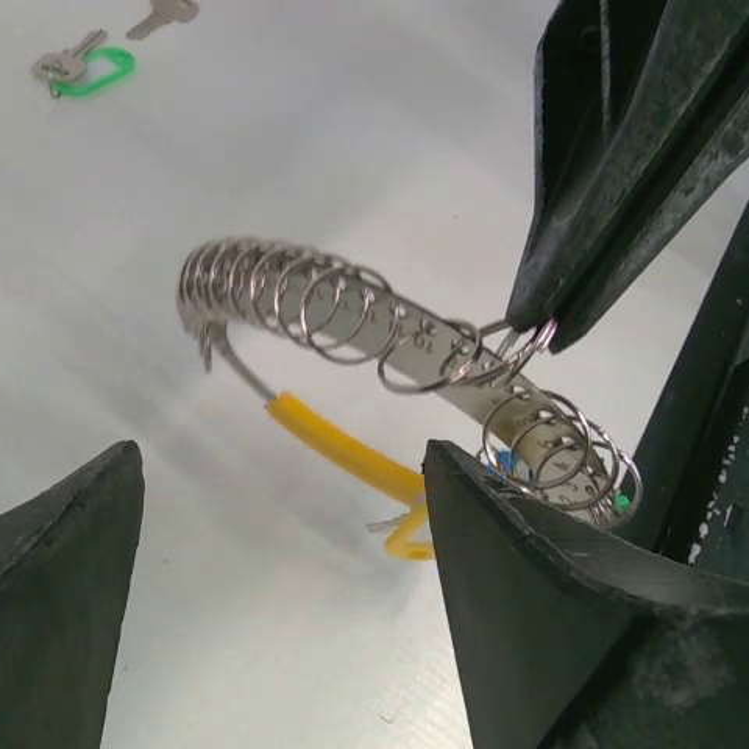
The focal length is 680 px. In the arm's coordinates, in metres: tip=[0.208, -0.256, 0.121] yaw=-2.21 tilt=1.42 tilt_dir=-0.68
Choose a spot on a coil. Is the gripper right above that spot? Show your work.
Coil: pixel (280, 287)
Where the gripper would land: (214, 580)
Gap right in the picture ~ -0.004 m
Gap up in the picture ~ 0.038 m
Picture right, in the arm's axes = (cos(yaw), sin(yaw)) = (cos(-2.21), sin(-2.21)) = (-0.597, -0.803)
Picture up, in the arm's axes = (-sin(yaw), cos(yaw)) = (0.803, -0.597)
Move = gap right * picture right + gap up * picture up = -0.004 * (-0.597, -0.803) + 0.038 * (0.803, -0.597) = (0.033, -0.019) m
New position = tip + move = (0.208, -0.256) + (0.033, -0.019) = (0.241, -0.275) m
Distance to move = sqrt(0.033**2 + (-0.019)**2) = 0.038 m
Lined up (within 0.02 m)? 0.038 >= 0.02, so no
